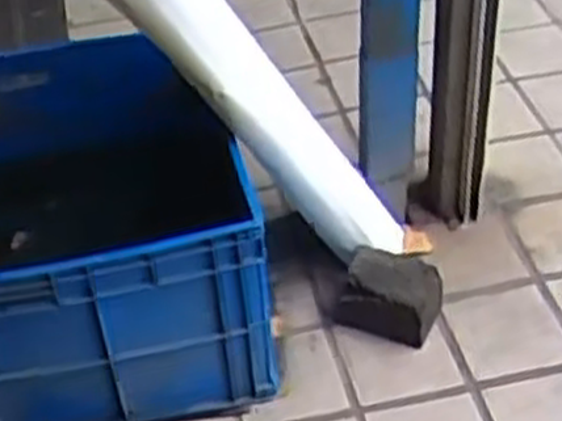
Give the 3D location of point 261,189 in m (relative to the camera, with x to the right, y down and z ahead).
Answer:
(-0.044, -0.048, 2.363)

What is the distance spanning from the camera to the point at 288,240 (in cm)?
224.2

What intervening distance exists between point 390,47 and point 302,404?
69.1cm

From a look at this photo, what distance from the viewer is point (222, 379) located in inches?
75.21

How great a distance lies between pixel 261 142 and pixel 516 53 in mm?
885

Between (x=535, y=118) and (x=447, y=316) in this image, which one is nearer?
(x=447, y=316)

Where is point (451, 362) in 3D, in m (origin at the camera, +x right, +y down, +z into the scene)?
(0.318, 0.286, 1.998)

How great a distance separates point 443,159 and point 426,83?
0.168 m

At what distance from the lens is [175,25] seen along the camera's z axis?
184.2 centimetres

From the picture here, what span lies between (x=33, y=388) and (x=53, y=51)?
65.7cm

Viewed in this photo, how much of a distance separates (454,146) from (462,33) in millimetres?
283

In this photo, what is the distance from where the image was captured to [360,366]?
6.549 ft

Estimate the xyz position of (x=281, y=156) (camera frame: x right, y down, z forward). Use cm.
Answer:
(0.1, -11.0, 211.5)

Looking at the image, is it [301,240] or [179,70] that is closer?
[179,70]

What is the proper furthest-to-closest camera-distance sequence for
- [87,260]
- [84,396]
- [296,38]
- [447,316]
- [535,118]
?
[296,38], [535,118], [447,316], [84,396], [87,260]

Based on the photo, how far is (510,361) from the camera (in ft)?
6.568

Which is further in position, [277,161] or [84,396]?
[277,161]

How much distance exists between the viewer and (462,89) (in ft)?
7.229

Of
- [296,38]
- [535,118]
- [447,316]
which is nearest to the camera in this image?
[447,316]

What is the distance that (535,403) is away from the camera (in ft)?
6.324

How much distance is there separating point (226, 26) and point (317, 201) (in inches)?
18.28

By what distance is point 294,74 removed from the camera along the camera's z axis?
2.638 metres

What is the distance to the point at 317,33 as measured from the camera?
2.813 metres
